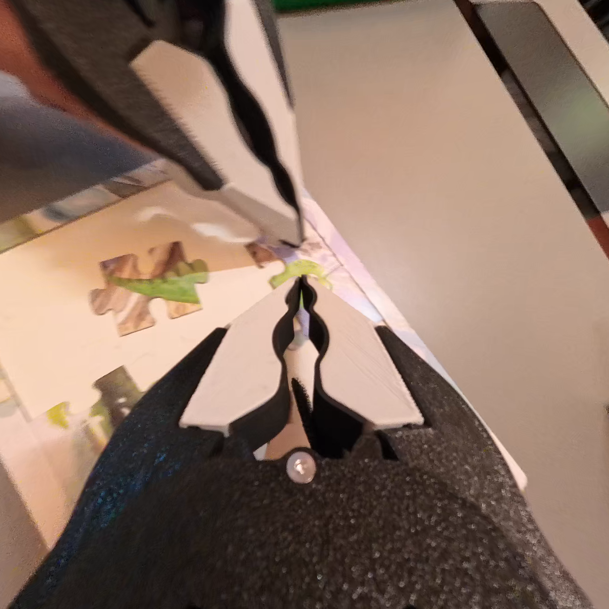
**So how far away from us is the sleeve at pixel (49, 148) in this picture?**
Looks like 6.4 inches.

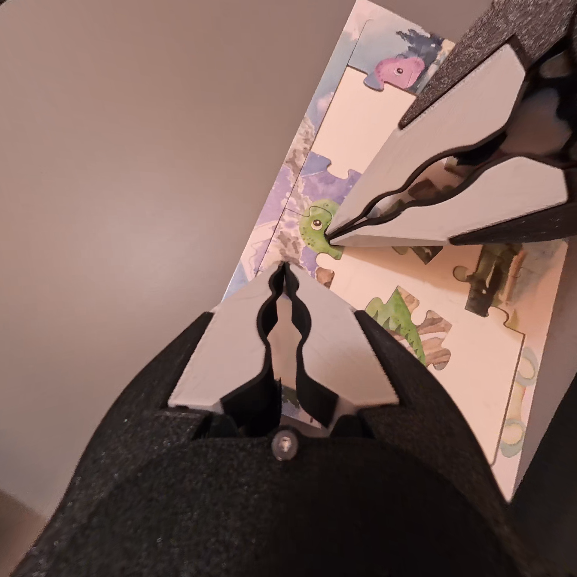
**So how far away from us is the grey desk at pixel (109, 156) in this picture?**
Looks like 6.1 inches.

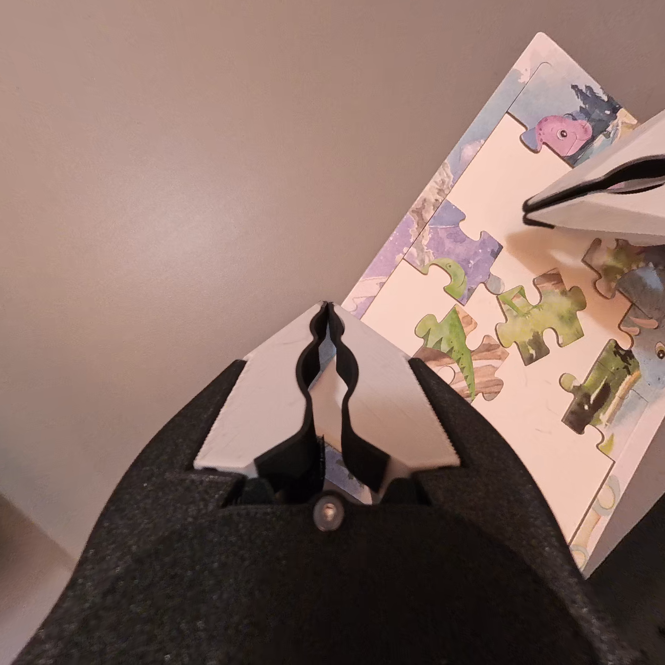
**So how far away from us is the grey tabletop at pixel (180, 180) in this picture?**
Looks like 5.7 inches.

